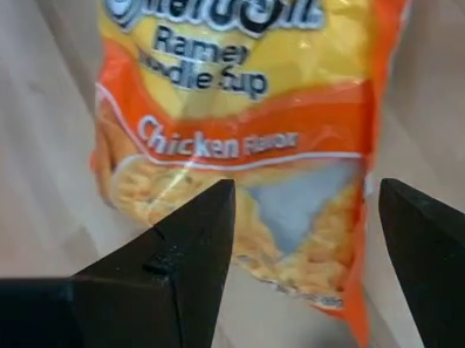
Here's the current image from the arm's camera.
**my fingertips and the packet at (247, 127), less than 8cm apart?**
yes

